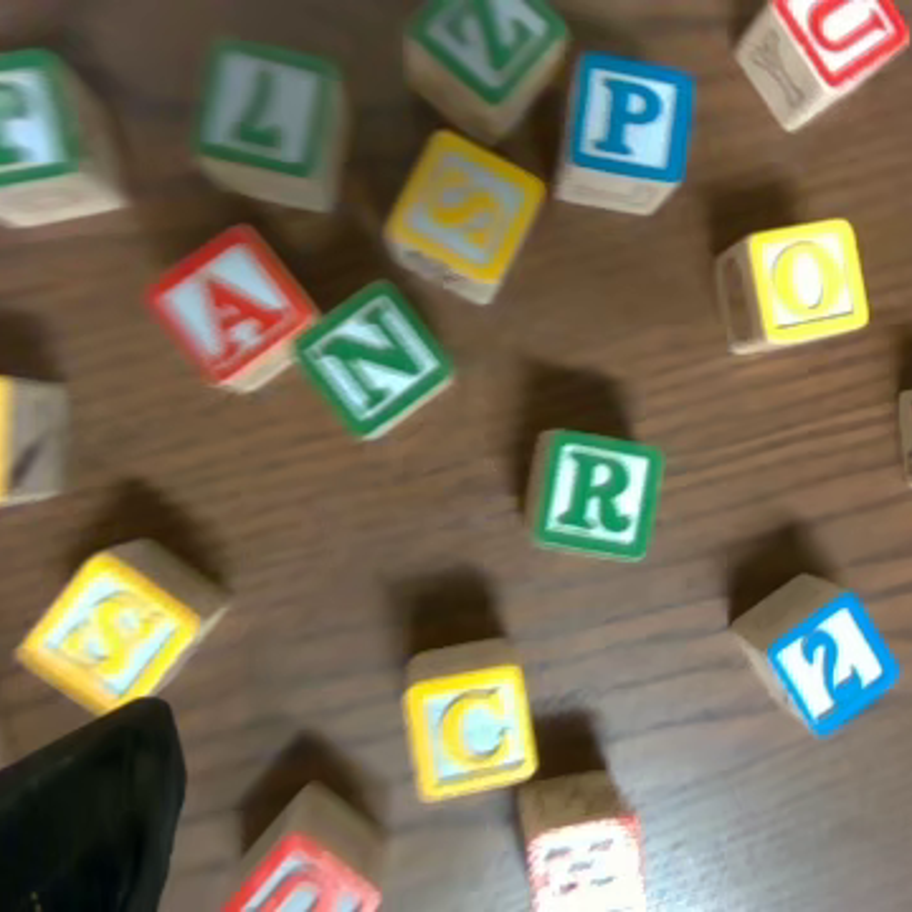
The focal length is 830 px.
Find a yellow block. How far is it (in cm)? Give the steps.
Location: (467, 710)
Edge pixels: (412, 743), (531, 721)
Apparent span = sqrt((531 - 412)^2 + (743 - 721)^2) = 121 px
True span ≈ 3.0 cm
Depth = focal length * true span / apparent span = 830 * 3.0 / 121 = 20.6 cm
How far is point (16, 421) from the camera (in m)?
0.194
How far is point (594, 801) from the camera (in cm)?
22.2
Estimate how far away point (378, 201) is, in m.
0.231
